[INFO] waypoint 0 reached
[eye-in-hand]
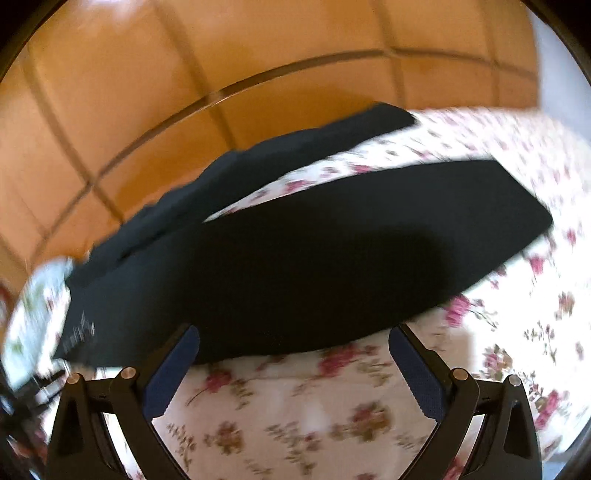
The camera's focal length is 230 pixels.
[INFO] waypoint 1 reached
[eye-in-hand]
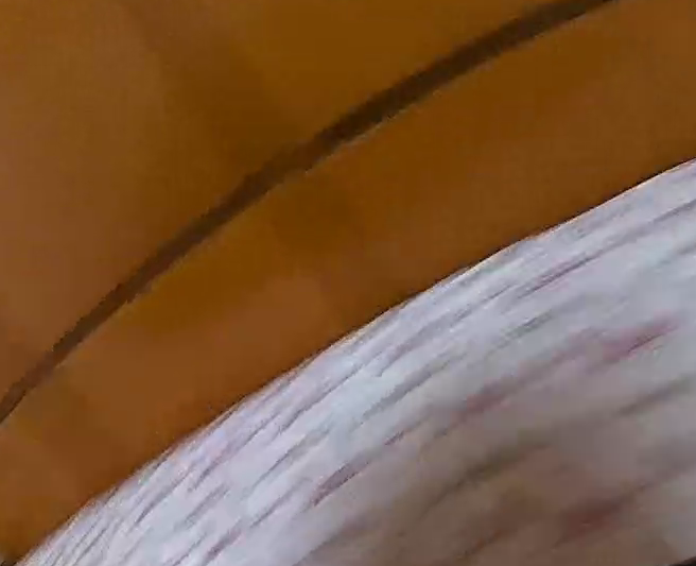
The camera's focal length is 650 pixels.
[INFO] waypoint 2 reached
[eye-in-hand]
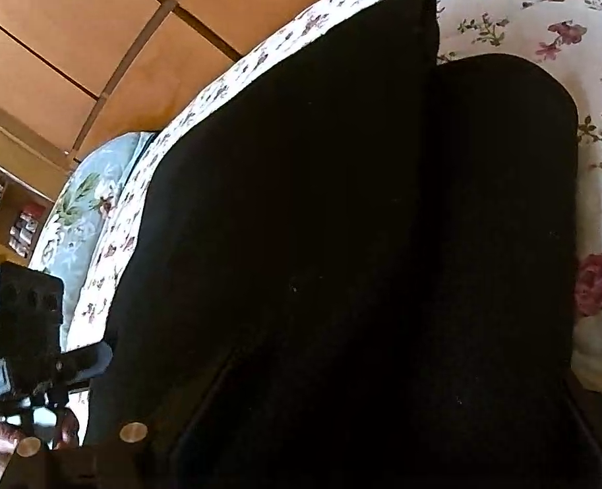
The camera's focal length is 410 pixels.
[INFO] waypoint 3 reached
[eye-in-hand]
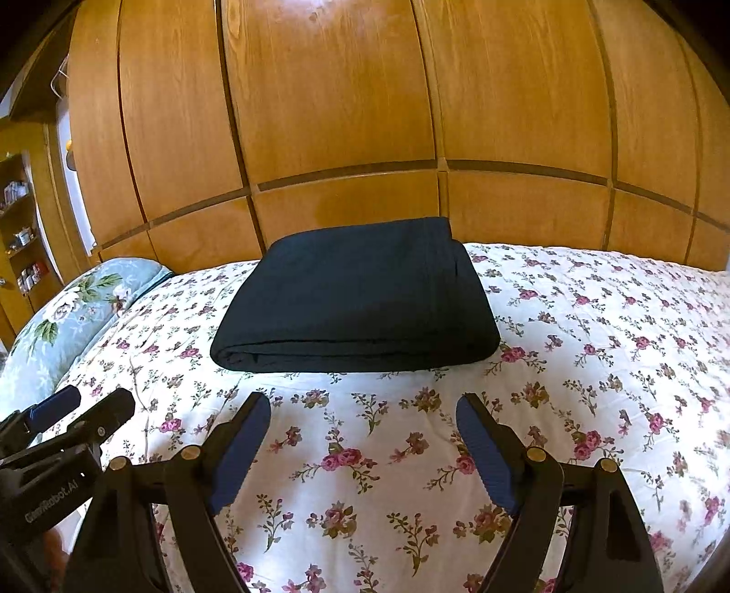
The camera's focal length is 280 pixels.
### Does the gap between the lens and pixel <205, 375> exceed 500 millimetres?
no

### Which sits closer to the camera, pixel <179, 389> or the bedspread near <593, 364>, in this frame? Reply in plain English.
Pixel <179, 389> and the bedspread near <593, 364> differ in depth, and the closer of them is the bedspread near <593, 364>.

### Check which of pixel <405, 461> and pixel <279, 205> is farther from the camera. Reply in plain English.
Seen from the camera, of pixel <405, 461> and pixel <279, 205> the further one is pixel <279, 205>.

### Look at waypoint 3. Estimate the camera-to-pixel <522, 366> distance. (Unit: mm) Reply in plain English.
The distance from the camera to pixel <522, 366> is 233 millimetres.

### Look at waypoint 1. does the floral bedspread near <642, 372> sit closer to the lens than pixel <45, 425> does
yes

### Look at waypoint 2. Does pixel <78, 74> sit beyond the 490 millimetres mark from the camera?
yes

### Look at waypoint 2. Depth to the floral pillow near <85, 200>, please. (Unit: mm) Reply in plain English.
The z-distance from the camera to the floral pillow near <85, 200> is 781 millimetres.

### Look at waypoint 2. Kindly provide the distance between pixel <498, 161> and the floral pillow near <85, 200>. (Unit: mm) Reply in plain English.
From pixel <498, 161> to the floral pillow near <85, 200> it is 859 millimetres.

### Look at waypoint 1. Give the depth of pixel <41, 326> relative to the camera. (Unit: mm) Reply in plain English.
The estimated depth of pixel <41, 326> from the camera is 635 millimetres.

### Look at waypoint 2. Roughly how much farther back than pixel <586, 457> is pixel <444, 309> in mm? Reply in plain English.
The front-to-back separation from pixel <586, 457> back to pixel <444, 309> is 37 millimetres.

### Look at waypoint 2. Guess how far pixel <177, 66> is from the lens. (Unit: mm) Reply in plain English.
The distance from the camera to pixel <177, 66> is 647 millimetres.

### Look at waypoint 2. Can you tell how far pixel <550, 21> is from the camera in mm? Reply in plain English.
From where the picture was taken, pixel <550, 21> is about 145 millimetres away.

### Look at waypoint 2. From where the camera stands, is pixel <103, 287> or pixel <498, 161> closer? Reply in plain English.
From the camera's viewpoint, the closer of pixel <103, 287> and pixel <498, 161> is pixel <498, 161>.

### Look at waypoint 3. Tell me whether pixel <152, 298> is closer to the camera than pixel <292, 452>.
no

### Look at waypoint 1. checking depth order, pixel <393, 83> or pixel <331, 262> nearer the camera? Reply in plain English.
Pixel <393, 83> and pixel <331, 262> differ in depth, and the closer of them is pixel <393, 83>.

